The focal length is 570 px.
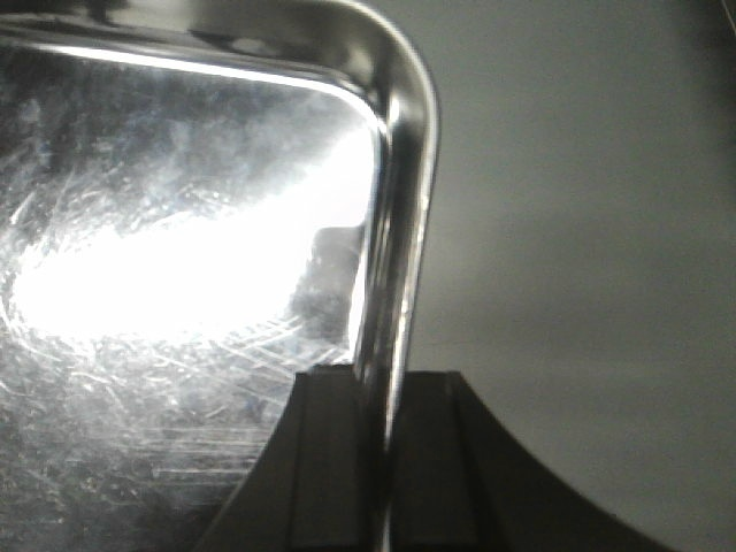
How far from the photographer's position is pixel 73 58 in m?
0.147

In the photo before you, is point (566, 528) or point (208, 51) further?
point (208, 51)

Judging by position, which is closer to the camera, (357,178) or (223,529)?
(223,529)

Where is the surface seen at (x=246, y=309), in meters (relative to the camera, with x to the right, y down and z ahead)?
(-0.031, 0.014, 0.146)

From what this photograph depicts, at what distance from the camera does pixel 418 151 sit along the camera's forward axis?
0.143 m

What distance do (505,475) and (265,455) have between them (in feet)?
0.117

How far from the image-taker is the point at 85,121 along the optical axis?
0.480 feet

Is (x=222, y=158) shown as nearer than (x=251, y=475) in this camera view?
No

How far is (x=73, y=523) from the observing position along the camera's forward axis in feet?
0.457

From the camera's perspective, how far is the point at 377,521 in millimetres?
91

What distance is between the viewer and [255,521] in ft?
0.237

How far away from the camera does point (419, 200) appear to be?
140mm

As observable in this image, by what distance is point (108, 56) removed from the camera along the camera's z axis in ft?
0.484

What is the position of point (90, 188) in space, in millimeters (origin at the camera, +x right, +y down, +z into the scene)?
(-70, -18, 145)

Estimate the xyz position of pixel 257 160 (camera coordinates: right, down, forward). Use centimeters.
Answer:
(-2.9, -2.5, 14.8)

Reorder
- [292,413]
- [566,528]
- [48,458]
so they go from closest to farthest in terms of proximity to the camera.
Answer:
[566,528] → [292,413] → [48,458]

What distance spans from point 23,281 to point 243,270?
0.054m

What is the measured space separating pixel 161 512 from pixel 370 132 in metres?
0.110

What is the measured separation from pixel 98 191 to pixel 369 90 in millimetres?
74

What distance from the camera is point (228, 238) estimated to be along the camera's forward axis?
14.7 centimetres

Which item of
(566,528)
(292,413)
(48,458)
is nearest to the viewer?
(566,528)

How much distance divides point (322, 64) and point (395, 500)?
4.26 inches

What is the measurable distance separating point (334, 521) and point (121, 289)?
0.311ft
